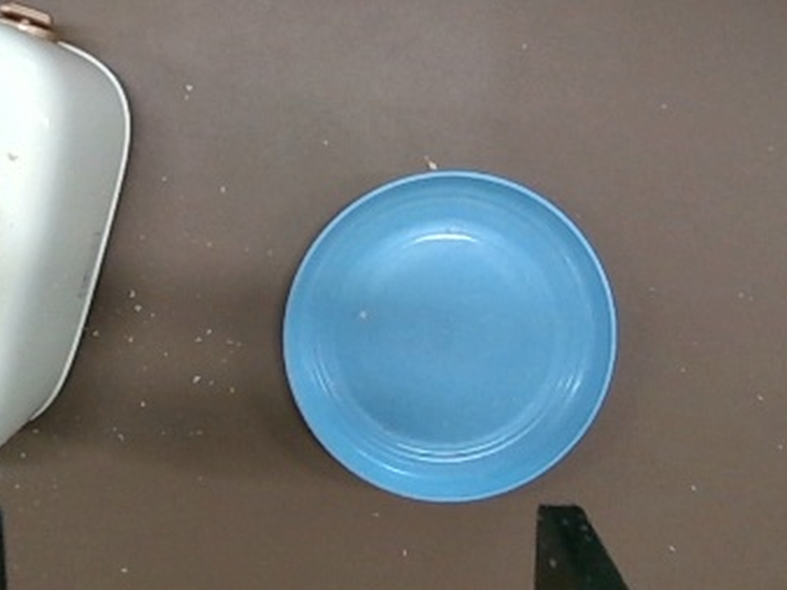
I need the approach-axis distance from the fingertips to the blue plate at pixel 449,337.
381 mm.
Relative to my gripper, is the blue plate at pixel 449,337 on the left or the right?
Right.
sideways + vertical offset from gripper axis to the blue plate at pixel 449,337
Right 82 mm, down 65 mm.
